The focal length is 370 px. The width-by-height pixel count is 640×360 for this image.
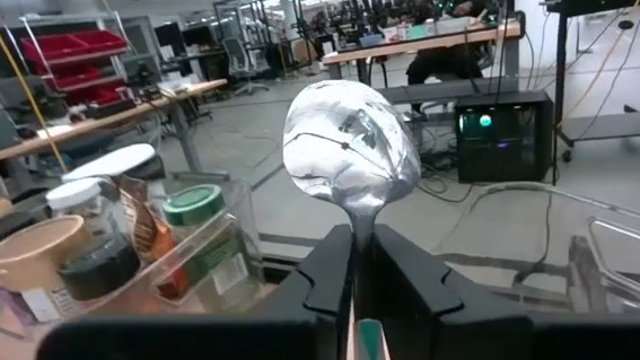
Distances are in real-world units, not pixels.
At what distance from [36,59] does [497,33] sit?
505.8cm

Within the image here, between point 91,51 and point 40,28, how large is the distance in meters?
0.62

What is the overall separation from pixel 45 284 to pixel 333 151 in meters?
0.25

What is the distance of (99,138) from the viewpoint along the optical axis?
3035mm

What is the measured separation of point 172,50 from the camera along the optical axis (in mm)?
5125

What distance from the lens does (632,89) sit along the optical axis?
271.8 cm

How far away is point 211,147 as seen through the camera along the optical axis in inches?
158.19

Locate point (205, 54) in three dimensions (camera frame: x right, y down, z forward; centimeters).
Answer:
(-159.5, -175.6, 512.3)

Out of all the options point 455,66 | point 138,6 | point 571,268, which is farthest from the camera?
point 138,6

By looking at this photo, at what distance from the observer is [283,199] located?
8.285ft

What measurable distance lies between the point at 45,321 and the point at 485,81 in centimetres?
229.5

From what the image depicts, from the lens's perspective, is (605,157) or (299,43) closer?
(605,157)

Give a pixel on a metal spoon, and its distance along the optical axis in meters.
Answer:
(350, 156), 0.092 meters

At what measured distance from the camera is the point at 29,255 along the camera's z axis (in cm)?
23.8

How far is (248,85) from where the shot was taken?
5.56 meters

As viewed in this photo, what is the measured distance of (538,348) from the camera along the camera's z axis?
3.5 centimetres

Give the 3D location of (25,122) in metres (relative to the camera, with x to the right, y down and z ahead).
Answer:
(-1.756, -0.344, 2.188)

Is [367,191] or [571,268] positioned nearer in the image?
[367,191]
